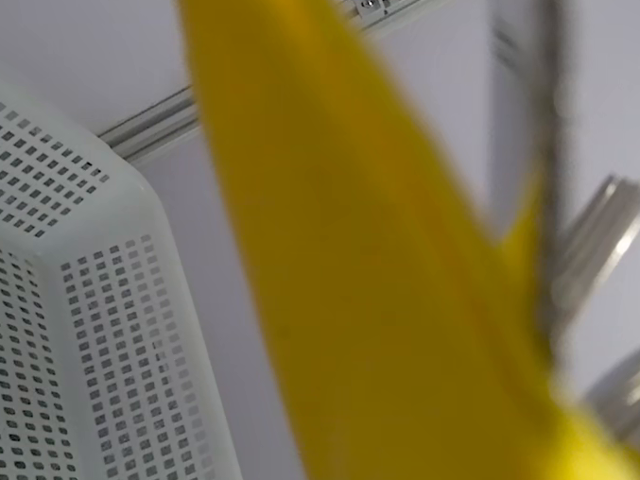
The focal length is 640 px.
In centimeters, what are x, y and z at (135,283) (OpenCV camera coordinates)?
(-15.2, 3.9, 59.7)

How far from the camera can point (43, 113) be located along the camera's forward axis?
0.531 meters

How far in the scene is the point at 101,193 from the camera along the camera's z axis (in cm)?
60.3

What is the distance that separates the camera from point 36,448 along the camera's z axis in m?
0.502

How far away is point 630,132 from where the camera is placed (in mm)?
677

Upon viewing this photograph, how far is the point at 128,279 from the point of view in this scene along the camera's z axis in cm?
60.0

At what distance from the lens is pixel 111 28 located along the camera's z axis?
69.6cm

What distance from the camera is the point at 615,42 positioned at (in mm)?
696

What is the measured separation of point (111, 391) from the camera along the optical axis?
0.559 metres

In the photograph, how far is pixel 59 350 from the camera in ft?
1.894
